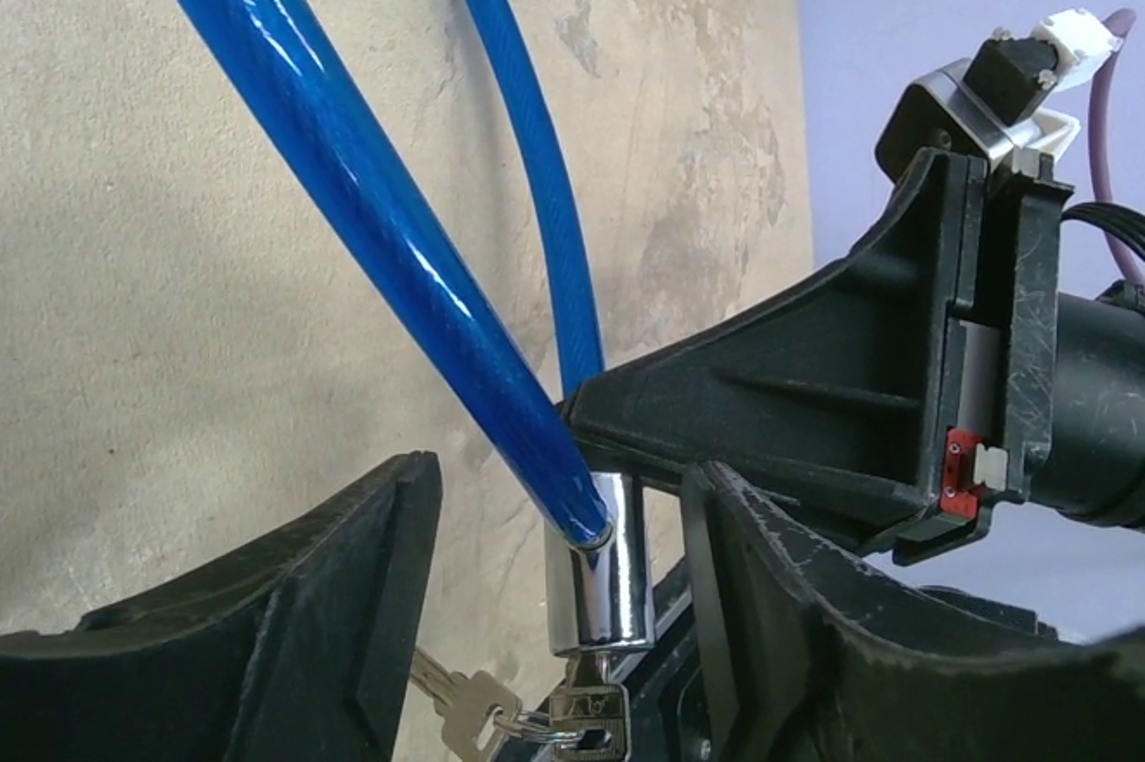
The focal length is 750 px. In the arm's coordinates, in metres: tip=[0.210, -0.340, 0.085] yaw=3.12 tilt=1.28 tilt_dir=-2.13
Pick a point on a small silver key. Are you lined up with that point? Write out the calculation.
Small silver key: pixel (598, 714)
Spot straight below the gripper: (304, 466)
Gap right in the image ≈ 0.022 m
Gap up in the image ≈ -0.053 m
Image right, in the arm's axes = (cos(yaw), sin(yaw)) = (cos(3.12), sin(3.12)) = (-1.000, 0.022)
Image up, in the arm's axes = (-sin(yaw), cos(yaw)) = (-0.022, -1.000)
Move = gap right × image right + gap up × image up = 0.022 × (-1.000, 0.022) + (-0.053) × (-0.022, -1.000) = (-0.021, 0.053) m
New position = tip + move = (0.210, -0.340) + (-0.021, 0.053) = (0.189, -0.287) m
Distance to move = √((-0.021)² + 0.053²) = 0.057 m
Lined up (within 0.02 m)? 0.057 ≥ 0.02, so no
